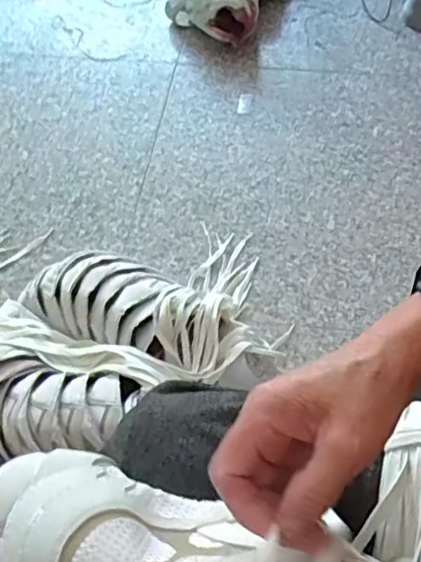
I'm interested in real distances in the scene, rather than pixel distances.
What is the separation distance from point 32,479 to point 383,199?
82.6 centimetres

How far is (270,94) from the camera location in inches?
48.31

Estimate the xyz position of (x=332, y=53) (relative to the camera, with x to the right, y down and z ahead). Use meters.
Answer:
(0.260, -0.478, 1.279)

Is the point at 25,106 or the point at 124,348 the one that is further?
the point at 25,106

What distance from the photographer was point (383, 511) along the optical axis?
419mm

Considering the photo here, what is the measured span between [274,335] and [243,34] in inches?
27.02

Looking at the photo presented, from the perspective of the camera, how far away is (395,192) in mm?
1073

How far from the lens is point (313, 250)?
1040 millimetres

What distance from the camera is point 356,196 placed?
1.083 m

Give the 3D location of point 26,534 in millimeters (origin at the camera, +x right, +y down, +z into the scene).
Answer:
(-106, 147, 365)

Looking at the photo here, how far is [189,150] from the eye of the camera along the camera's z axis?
1.181m

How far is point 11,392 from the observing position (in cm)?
82.4

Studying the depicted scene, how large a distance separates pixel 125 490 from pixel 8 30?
1.290 m

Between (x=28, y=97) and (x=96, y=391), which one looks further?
(x=28, y=97)

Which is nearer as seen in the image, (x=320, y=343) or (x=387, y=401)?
(x=387, y=401)

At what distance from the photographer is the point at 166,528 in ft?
1.219

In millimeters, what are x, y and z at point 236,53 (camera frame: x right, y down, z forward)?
(57, -481, 1306)

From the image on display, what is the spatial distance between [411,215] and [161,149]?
19.20 inches

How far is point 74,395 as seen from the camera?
2.613 ft

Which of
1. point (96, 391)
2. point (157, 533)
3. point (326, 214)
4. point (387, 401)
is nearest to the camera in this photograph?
point (387, 401)

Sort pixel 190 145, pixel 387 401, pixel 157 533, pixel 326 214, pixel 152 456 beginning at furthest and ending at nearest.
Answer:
1. pixel 190 145
2. pixel 326 214
3. pixel 152 456
4. pixel 157 533
5. pixel 387 401

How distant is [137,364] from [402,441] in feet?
1.478

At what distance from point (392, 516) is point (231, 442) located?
17.4 cm
